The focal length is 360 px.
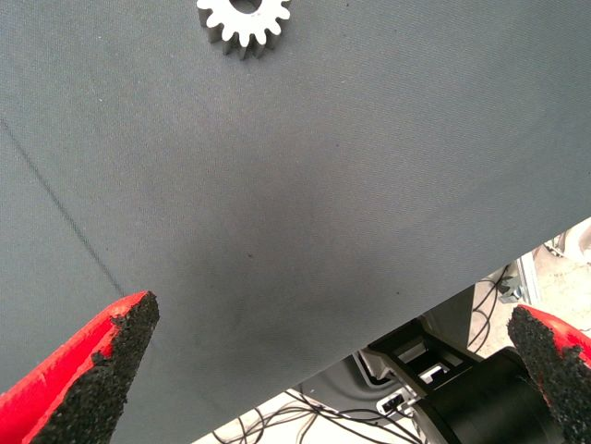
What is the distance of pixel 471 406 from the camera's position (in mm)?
448

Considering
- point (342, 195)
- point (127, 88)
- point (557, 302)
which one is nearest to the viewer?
point (127, 88)

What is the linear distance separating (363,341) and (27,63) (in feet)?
0.763

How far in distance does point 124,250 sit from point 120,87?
0.081 meters

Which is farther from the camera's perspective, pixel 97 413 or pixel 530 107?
pixel 530 107

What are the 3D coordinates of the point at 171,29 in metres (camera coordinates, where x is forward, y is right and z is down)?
(0.172, -0.063, -0.095)

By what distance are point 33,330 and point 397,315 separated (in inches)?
8.20

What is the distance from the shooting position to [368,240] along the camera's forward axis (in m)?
0.217

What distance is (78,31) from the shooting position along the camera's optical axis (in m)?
0.164

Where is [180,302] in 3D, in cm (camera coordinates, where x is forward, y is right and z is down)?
(20.0, -6.8, 4.3)

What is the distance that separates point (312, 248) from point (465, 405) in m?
0.381

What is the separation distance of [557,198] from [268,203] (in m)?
0.198

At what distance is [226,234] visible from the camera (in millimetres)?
198

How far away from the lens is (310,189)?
203 millimetres

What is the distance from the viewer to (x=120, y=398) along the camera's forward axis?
0.077 meters

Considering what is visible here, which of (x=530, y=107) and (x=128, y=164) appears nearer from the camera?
(x=128, y=164)

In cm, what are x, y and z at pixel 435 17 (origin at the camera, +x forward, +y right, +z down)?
(19.9, 7.5, -11.6)

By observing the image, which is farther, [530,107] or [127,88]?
[530,107]

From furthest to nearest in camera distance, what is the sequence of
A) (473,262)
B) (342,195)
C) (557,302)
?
(557,302) → (473,262) → (342,195)

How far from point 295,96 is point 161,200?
0.089 m

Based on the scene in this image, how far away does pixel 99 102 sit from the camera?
6.75 inches

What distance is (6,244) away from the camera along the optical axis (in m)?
0.176

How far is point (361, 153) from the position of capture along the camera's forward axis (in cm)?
20.5
